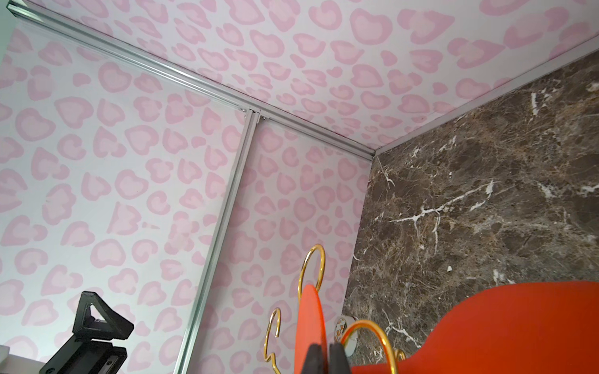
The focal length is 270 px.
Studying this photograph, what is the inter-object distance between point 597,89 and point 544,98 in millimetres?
63

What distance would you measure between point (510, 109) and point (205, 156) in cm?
70.8

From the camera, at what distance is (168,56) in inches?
29.04

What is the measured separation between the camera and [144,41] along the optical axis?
0.71 m

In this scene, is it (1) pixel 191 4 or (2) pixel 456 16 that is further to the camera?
(1) pixel 191 4

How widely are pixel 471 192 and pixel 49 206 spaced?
3.022ft

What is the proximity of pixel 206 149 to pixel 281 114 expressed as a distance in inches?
9.21

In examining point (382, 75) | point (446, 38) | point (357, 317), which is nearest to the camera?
point (446, 38)

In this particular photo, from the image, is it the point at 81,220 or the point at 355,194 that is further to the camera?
the point at 355,194

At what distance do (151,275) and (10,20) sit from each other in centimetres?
63.5

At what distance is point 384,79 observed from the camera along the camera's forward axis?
56.2 cm

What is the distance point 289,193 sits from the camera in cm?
83.2

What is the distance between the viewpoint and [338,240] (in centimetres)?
85.2

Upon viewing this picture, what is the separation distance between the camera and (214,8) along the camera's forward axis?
54.4 centimetres

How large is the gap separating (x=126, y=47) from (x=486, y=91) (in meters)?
0.84

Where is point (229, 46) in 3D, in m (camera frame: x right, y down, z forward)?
(-0.150, -0.288, 0.628)

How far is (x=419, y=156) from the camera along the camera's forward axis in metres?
0.61

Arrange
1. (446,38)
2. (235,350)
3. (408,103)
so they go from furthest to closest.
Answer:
(235,350)
(408,103)
(446,38)

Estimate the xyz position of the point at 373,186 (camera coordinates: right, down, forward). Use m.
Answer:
(0.225, 0.001, 0.785)

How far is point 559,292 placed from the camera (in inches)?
4.77

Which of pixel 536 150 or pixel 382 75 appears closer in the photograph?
pixel 536 150

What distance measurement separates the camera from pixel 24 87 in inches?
27.72

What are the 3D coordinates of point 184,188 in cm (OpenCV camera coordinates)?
(-30.8, 0.9, 75.9)
